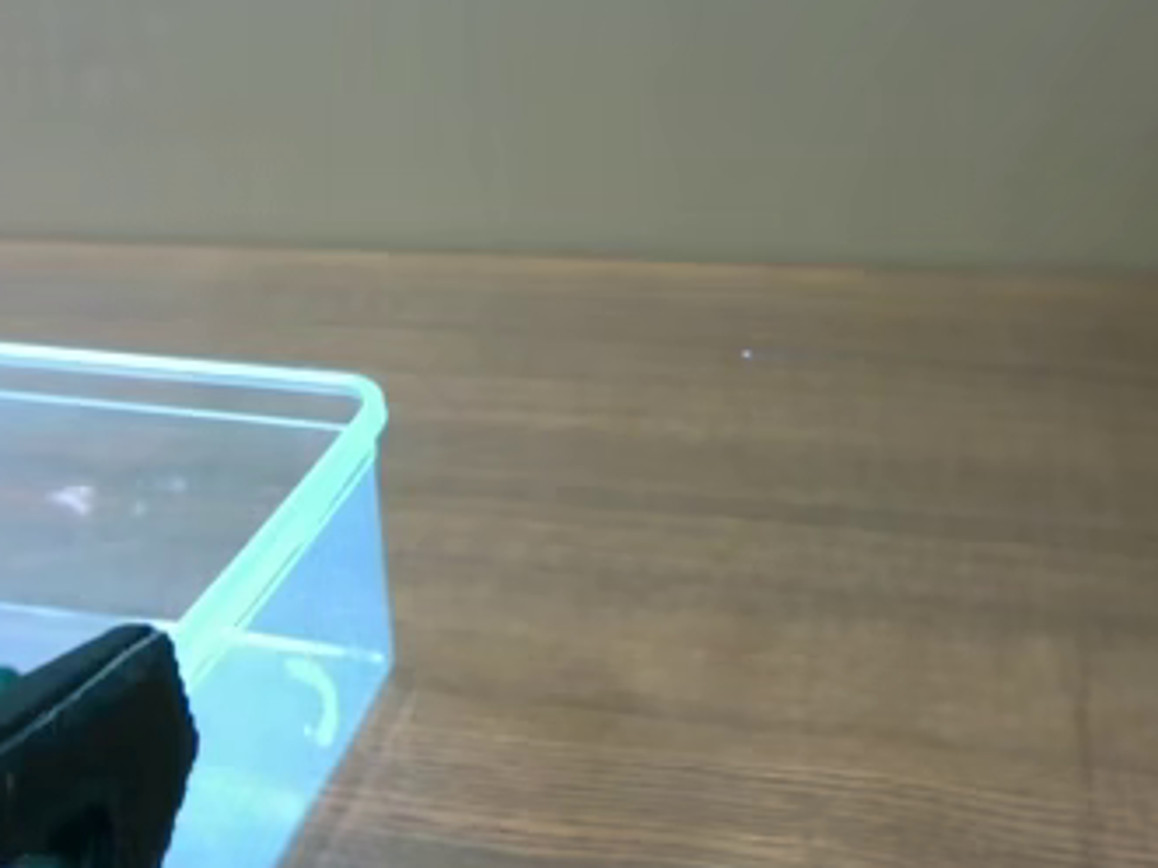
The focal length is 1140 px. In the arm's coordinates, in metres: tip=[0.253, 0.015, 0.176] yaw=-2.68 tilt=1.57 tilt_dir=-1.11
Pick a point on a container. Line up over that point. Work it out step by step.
Container: at (40, 491)
Where the gripper would land: below the picture
Error right in the picture ≈ -0.232 m
Error up in the picture ≈ 0.229 m
Picture right, in the arm's axes = (cos(yaw), sin(yaw)) = (cos(-2.68), sin(-2.68)) = (-0.895, -0.445)
Picture up, in the arm's axes = (-sin(yaw), cos(yaw)) = (0.445, -0.895)
Move = error right × picture right + error up × picture up = -0.232 × (-0.895, -0.445) + 0.229 × (0.445, -0.895) = (0.310, -0.102) m
New position = tip + move = (0.253, 0.015) + (0.310, -0.102) = (0.563, -0.087) m
Length of the move = √(0.310² + (-0.102)²) = 0.326 m
Lined up before the move (within 0.02 m)? 0.326 ≥ 0.02, so no
